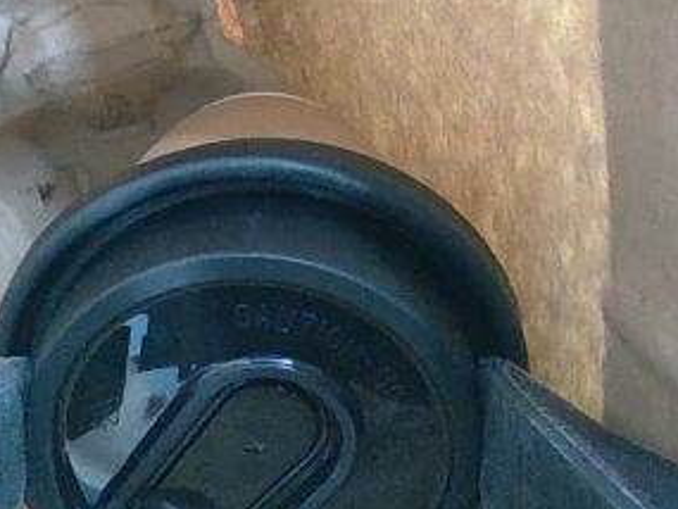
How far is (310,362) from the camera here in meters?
0.093

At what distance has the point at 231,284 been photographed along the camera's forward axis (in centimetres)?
9.1

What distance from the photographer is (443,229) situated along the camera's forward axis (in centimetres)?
10.3

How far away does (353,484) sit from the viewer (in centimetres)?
9.7

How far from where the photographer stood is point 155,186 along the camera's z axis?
3.94 inches

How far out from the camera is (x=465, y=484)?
3.82 inches

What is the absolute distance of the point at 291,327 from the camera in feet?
0.305
